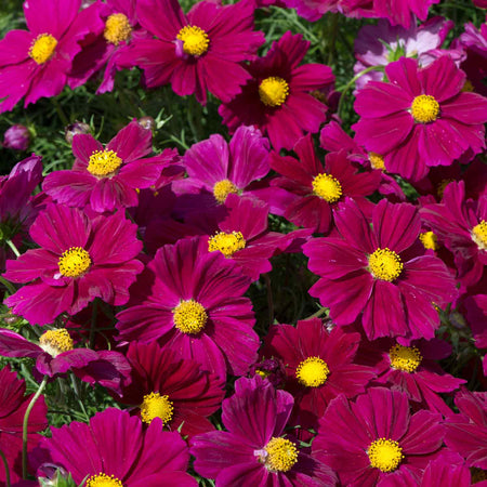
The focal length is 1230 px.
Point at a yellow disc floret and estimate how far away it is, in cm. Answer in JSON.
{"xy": [226, 242], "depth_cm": 57.3}
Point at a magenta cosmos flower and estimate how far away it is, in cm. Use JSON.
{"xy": [380, 273], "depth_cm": 56.3}
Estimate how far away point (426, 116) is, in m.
0.636
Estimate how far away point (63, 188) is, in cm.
56.7
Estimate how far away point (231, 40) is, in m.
0.644
